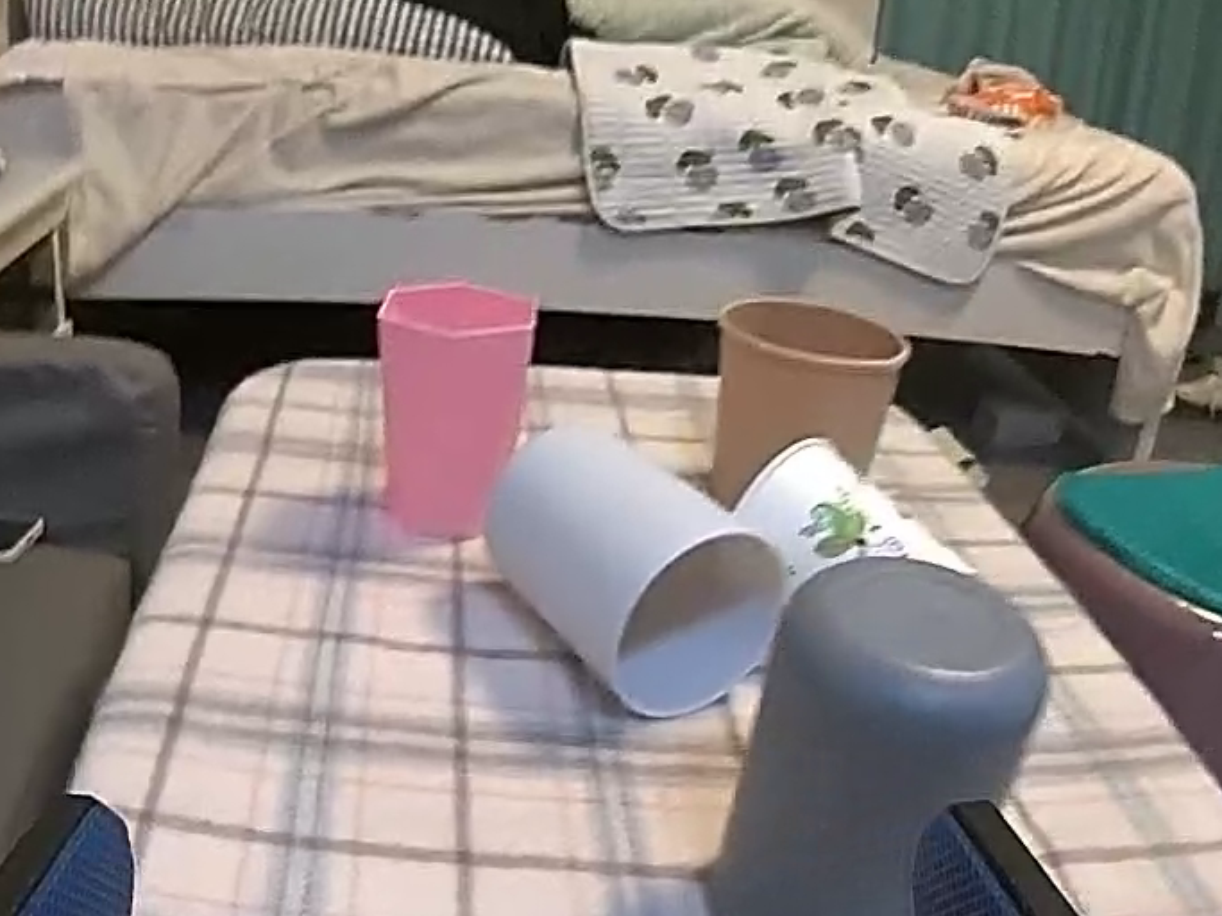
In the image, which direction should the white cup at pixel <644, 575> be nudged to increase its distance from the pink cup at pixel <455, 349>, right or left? right
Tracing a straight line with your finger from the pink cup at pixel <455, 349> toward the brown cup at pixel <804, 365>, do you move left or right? right
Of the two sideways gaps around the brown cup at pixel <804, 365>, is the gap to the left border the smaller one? no
